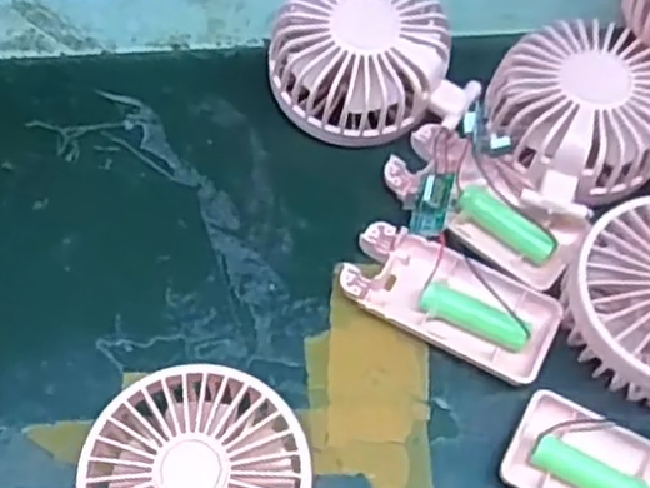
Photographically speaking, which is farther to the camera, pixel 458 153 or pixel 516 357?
pixel 458 153

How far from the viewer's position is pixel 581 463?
1.197ft

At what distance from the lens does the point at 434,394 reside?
0.38m

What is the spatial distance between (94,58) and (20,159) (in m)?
0.07

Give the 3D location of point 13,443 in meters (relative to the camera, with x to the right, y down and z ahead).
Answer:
(-0.135, 0.086, 0.356)

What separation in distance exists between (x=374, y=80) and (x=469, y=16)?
97 mm

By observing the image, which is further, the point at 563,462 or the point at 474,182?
the point at 474,182

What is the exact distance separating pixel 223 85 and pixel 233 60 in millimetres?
16

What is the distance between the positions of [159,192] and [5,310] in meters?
0.09

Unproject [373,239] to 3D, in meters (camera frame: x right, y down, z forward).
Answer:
(0.022, -0.002, 0.400)

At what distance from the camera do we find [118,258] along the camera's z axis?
1.312 ft

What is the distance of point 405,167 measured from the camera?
0.42 m

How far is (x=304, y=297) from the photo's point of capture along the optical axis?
0.40m

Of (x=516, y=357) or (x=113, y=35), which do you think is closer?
(x=516, y=357)

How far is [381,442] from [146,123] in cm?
19.9

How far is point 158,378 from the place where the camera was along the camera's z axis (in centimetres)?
33.0

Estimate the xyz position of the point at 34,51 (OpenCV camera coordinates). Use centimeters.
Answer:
(-15.5, -10.2, 44.9)

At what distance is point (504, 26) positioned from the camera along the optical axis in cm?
47.0

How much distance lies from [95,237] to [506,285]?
194 mm

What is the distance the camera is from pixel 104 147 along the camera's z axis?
0.43m

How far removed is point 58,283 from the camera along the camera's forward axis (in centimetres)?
39.1
